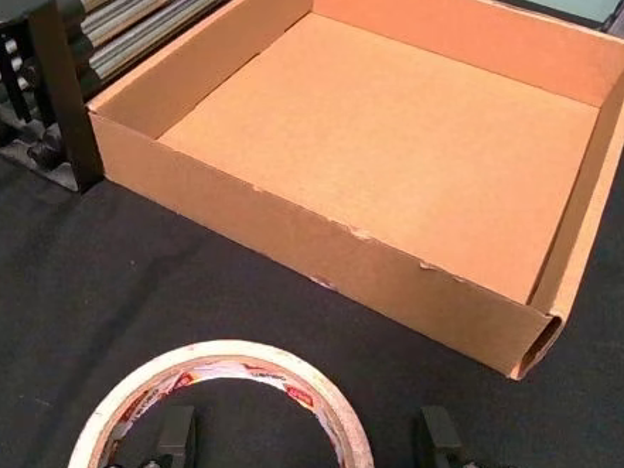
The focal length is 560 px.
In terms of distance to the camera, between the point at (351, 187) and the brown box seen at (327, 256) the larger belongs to the point at (351, 187).
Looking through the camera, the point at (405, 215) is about 25.4cm away.
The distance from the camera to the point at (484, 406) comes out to 19.4cm.
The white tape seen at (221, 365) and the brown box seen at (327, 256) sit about 5.6cm from each other.
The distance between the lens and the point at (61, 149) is 23.1cm.
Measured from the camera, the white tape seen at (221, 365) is 19.2cm away.
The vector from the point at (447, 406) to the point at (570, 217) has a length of 10.2cm.
